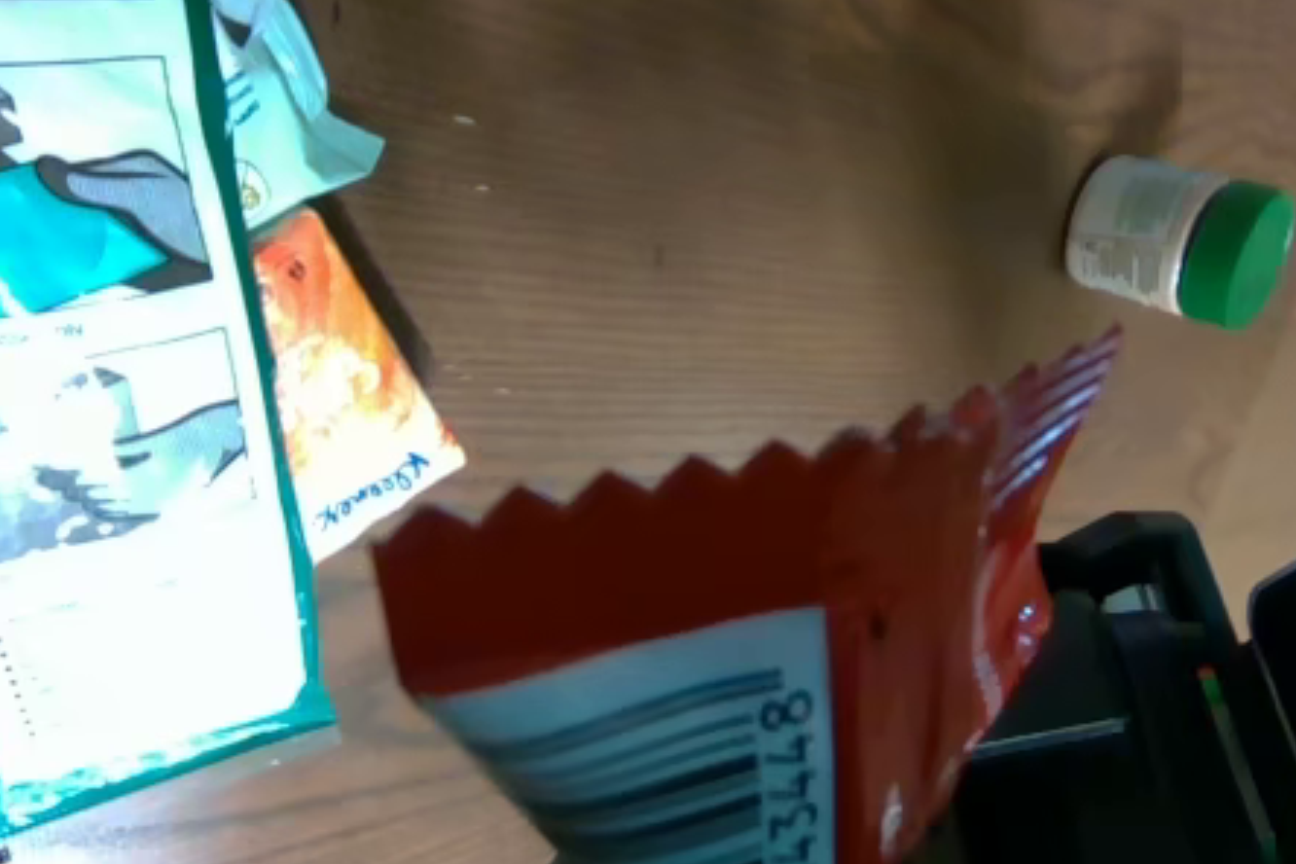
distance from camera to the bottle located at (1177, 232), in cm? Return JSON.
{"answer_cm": 43}
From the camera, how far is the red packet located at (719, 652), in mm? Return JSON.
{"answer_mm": 57}
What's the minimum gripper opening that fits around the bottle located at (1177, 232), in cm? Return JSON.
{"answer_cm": 6}
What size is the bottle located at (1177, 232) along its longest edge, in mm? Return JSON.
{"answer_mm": 97}
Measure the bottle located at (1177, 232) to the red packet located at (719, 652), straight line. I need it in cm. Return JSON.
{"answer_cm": 44}
